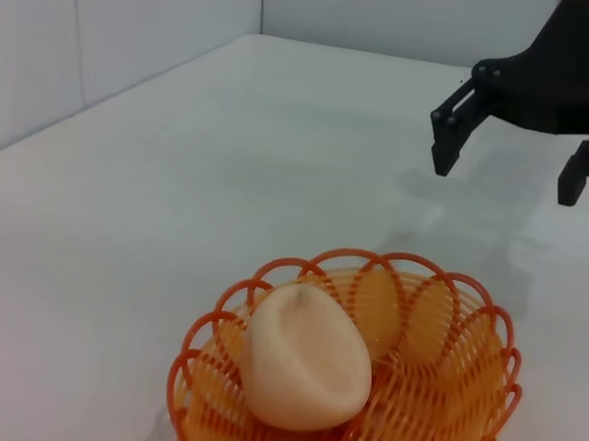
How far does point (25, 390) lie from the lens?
345mm

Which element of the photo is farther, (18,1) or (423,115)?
(423,115)

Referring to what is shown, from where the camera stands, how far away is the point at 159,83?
759mm

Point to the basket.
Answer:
[454,408]

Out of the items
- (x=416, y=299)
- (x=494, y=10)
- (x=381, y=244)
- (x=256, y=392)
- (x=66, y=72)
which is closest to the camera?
(x=256, y=392)

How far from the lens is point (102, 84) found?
68.5cm

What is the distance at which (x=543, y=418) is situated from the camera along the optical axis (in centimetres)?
35.2

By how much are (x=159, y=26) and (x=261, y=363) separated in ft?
1.725

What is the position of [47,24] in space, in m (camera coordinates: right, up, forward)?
(-0.200, 0.159, 0.597)

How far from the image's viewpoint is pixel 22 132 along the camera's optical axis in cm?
60.0

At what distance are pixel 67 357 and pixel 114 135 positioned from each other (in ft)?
0.976

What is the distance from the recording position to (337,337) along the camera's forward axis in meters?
0.331

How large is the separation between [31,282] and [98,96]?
30.5 cm

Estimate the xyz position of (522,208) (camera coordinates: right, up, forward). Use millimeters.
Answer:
(174, 9, 556)

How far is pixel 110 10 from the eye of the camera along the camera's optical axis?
67.1cm

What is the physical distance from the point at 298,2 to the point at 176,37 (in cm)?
22.2

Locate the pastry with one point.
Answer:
[304,359]

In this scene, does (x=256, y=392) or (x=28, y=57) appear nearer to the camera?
(x=256, y=392)

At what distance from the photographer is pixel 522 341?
405 millimetres
